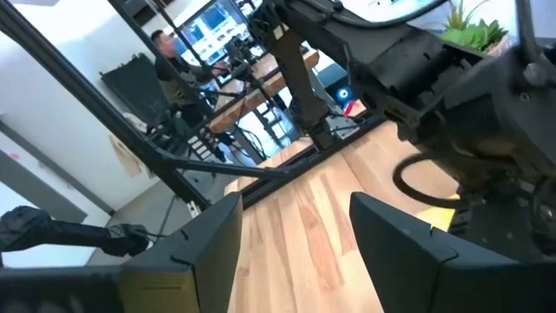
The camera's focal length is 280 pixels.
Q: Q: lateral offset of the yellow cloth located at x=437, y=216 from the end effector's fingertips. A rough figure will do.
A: Right 227 millimetres.
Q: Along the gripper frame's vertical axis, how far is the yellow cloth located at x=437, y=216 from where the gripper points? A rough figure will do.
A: Down 176 millimetres.
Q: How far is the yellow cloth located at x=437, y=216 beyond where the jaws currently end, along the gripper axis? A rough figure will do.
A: 262 millimetres.
